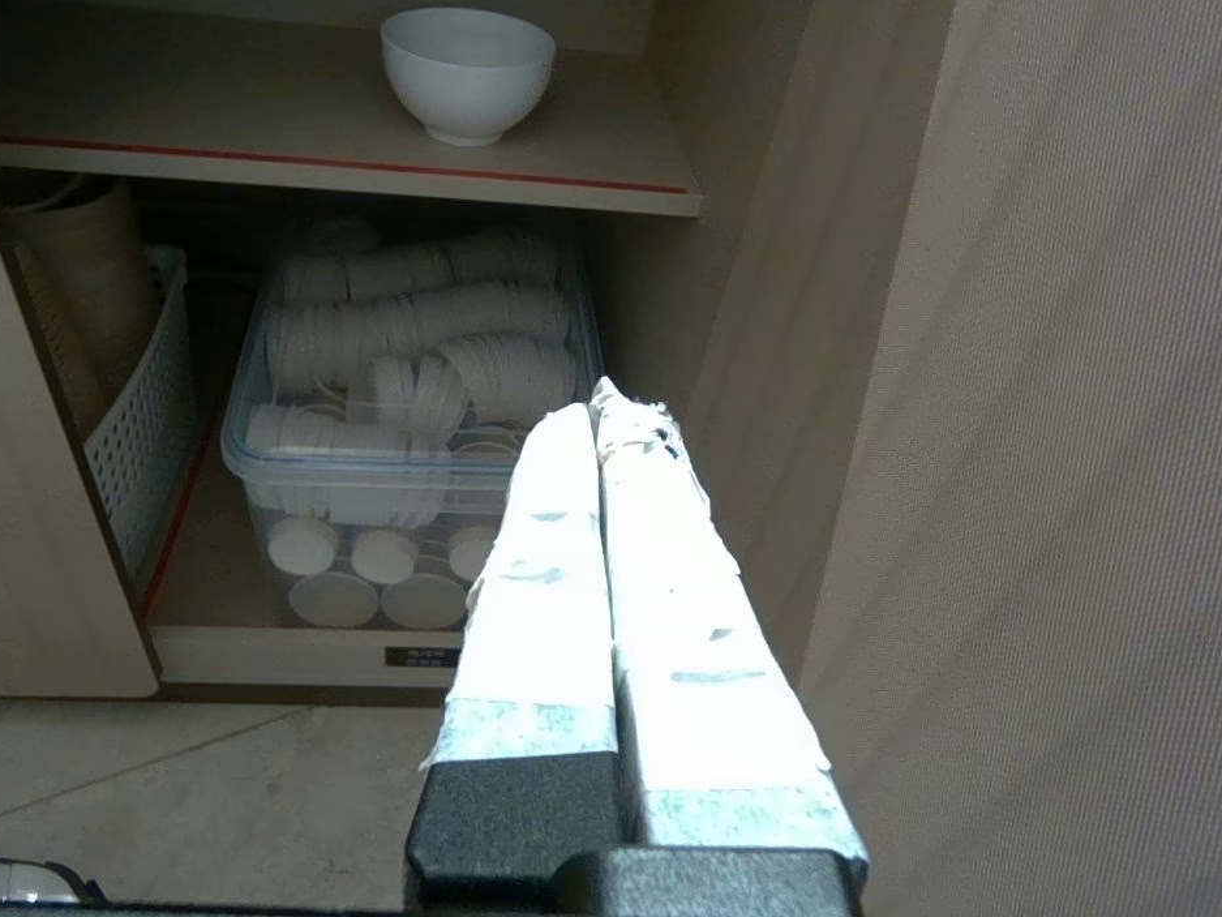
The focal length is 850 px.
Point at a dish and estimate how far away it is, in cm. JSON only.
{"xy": [466, 72], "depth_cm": 51.5}
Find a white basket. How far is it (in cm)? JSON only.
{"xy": [144, 429], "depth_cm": 75.2}
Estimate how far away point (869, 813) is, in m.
0.36
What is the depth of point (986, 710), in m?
0.29
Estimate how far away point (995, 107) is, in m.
0.27
